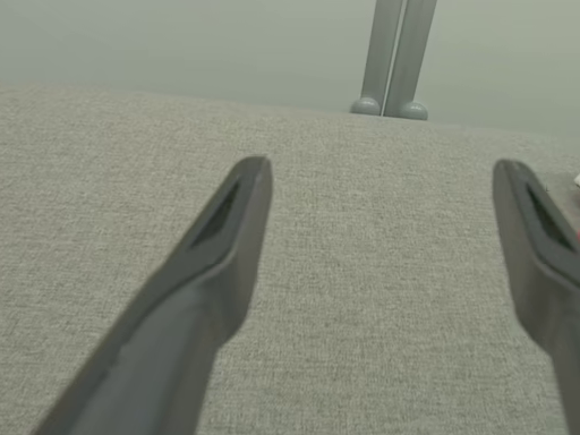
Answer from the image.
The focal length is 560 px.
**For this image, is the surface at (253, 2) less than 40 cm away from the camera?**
no

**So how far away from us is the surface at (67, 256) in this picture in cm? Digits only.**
27.5

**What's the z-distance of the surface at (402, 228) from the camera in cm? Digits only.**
30.5

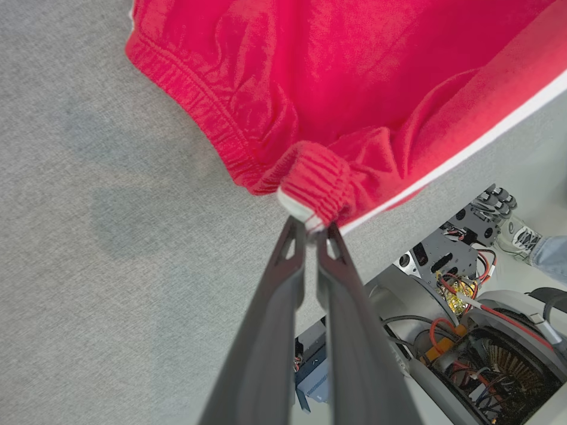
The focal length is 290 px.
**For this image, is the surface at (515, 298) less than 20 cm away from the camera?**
no

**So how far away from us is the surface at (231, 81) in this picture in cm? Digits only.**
16.5

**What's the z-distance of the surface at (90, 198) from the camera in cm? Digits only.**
17.4

